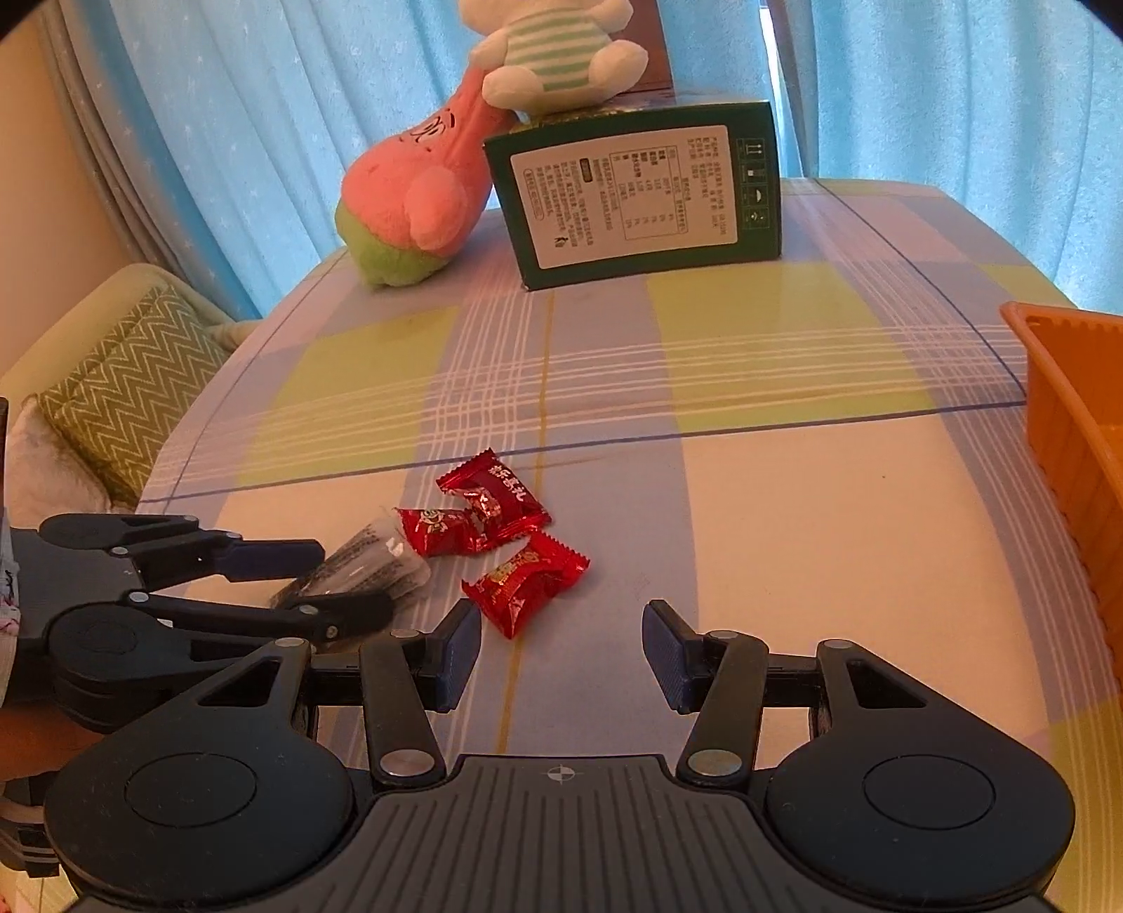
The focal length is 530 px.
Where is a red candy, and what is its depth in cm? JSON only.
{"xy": [504, 505], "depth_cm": 23.9}
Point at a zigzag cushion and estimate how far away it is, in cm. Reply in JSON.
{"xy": [130, 391], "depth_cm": 78.0}
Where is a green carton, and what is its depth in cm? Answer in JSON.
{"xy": [649, 182], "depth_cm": 31.9}
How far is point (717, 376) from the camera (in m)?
0.28
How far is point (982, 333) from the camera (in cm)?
25.7
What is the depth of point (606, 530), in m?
0.23
